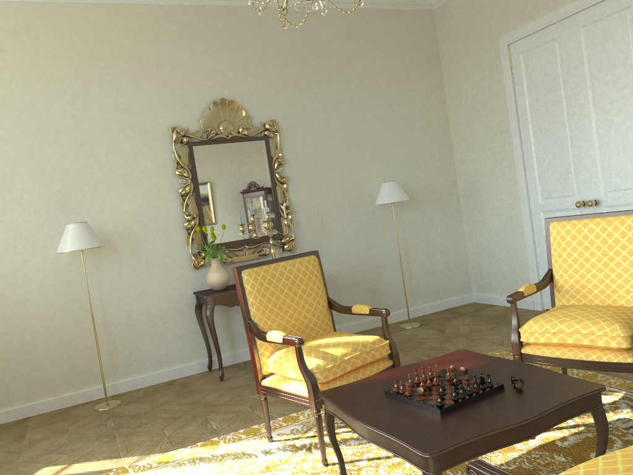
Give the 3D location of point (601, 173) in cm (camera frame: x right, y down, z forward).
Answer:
(250, -56, 482)

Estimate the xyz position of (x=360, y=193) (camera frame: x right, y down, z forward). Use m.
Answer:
(0.48, -0.48, 5.99)

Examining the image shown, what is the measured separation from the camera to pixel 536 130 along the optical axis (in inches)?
212

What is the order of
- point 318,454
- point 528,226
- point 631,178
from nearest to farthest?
point 318,454, point 631,178, point 528,226

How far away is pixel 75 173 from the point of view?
4819 mm

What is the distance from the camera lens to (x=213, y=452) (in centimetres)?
330

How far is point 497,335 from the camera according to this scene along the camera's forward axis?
4.97 meters

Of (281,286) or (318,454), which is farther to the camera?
(281,286)

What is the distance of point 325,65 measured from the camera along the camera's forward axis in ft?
19.2

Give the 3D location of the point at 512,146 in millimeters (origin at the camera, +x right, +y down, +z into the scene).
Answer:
(2031, -937, 5673)

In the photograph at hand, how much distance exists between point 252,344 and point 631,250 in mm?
2251

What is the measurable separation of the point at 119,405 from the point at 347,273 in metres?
2.59

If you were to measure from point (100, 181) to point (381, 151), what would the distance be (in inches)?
116

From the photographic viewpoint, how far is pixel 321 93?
582 cm

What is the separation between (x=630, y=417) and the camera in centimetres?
294

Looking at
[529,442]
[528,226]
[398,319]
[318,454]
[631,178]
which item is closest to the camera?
[529,442]

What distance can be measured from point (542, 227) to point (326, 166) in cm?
228

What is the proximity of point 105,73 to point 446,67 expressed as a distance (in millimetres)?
3755

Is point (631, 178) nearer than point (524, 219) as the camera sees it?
Yes

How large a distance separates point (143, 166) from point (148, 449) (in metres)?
2.59

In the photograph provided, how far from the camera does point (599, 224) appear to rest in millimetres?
3248

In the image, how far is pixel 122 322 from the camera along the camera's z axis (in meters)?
4.95

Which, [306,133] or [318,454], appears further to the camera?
[306,133]
